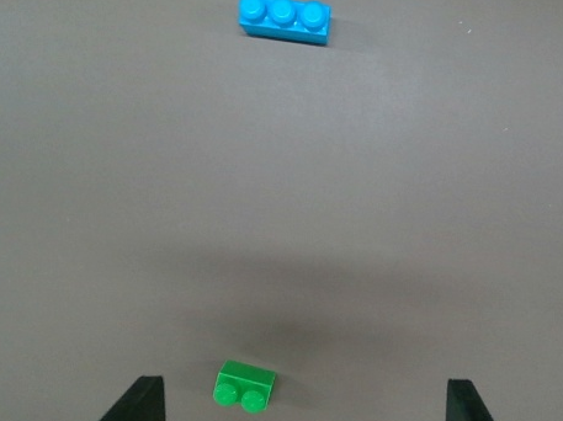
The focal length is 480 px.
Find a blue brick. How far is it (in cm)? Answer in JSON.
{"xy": [286, 19], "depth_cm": 49.9}
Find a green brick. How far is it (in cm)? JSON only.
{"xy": [248, 384], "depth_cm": 54.0}
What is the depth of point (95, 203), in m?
0.56
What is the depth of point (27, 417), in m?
0.58
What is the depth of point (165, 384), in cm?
58.0
